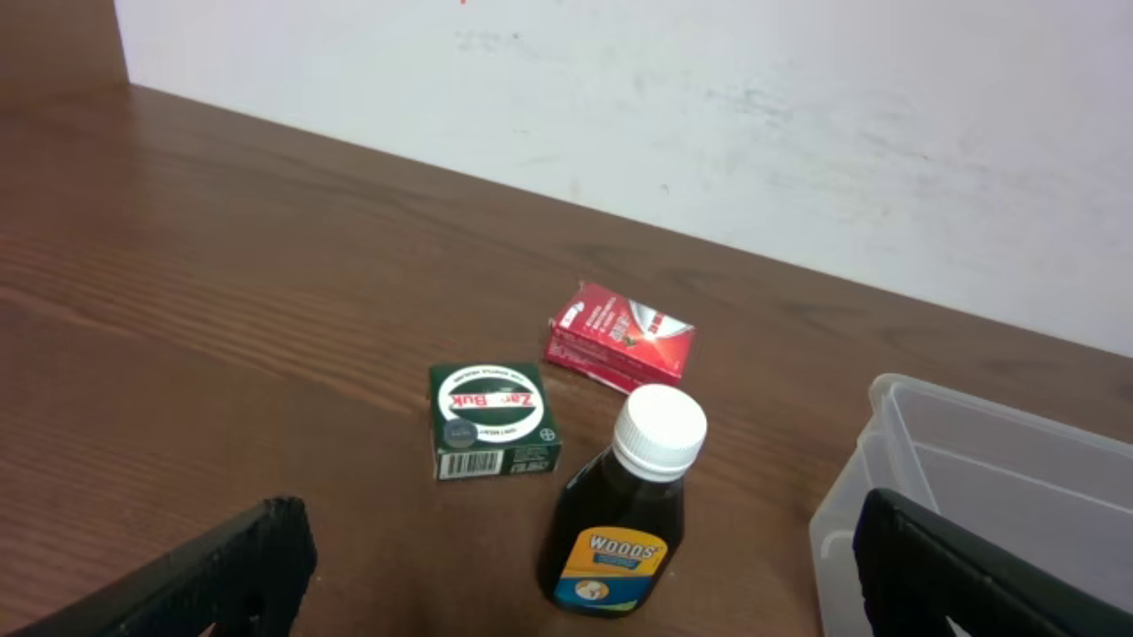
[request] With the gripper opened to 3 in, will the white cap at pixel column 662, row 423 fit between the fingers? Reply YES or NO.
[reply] YES
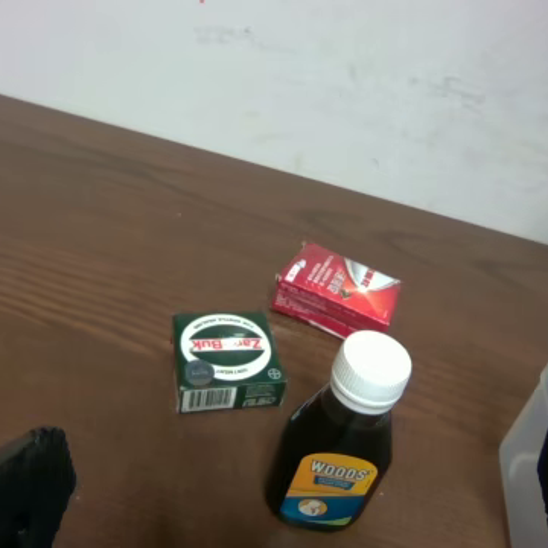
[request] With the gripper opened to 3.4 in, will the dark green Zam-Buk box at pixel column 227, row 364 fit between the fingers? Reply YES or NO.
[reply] YES
